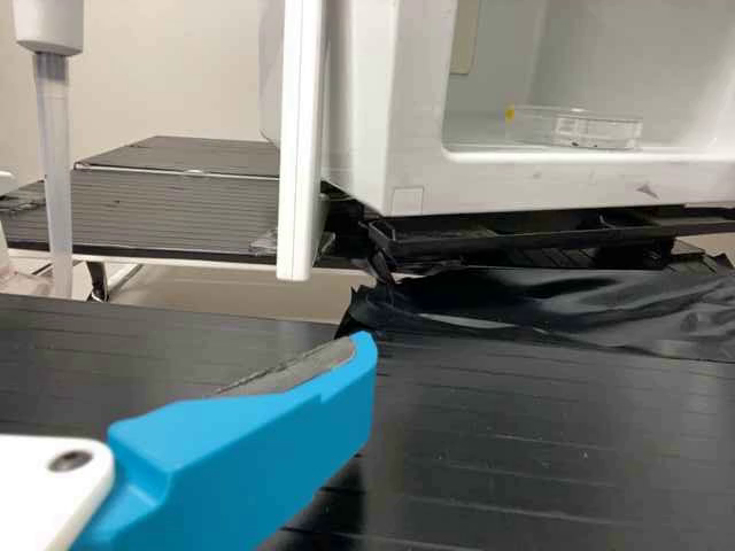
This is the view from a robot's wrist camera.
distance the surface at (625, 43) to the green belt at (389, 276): Green belt not visible
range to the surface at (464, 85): 21 inches
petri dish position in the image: (573, 126)
